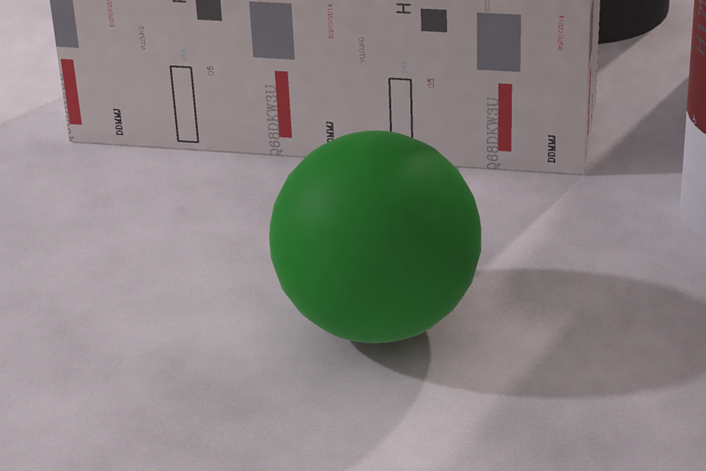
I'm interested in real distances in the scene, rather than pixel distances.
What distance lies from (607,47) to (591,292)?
178mm

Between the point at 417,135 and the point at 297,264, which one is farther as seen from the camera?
the point at 417,135

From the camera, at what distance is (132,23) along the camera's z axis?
665 mm

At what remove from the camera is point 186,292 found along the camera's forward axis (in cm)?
61.0

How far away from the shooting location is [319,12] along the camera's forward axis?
0.648 m

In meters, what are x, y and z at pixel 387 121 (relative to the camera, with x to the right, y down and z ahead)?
(0.013, -0.042, 0.667)

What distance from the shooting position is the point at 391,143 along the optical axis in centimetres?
55.6

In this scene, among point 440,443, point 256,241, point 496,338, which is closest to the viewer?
point 440,443

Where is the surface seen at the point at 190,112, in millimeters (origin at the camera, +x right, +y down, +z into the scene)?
(-61, -46, 681)

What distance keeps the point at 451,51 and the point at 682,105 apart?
0.363 feet

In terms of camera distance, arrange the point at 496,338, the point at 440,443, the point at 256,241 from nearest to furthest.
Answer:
the point at 440,443 < the point at 496,338 < the point at 256,241

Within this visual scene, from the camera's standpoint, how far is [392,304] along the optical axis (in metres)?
0.546

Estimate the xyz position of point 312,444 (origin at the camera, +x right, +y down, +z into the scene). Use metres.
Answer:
(-0.012, 0.062, 0.540)

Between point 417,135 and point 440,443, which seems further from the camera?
point 417,135

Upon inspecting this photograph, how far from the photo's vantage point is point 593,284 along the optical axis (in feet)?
1.985

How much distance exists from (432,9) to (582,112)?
0.216ft

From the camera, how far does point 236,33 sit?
65.9cm

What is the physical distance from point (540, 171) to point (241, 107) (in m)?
0.113

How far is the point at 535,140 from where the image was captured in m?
0.660

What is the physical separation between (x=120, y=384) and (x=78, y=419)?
0.020 meters

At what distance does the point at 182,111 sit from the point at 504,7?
0.130m

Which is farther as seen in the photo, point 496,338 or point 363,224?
point 496,338

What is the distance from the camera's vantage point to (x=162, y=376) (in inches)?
22.49
